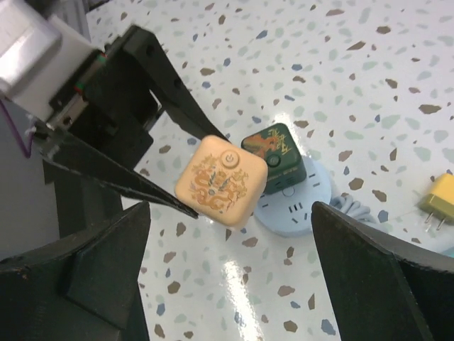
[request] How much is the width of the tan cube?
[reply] I'd estimate 59 millimeters.
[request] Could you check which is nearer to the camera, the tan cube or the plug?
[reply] the tan cube
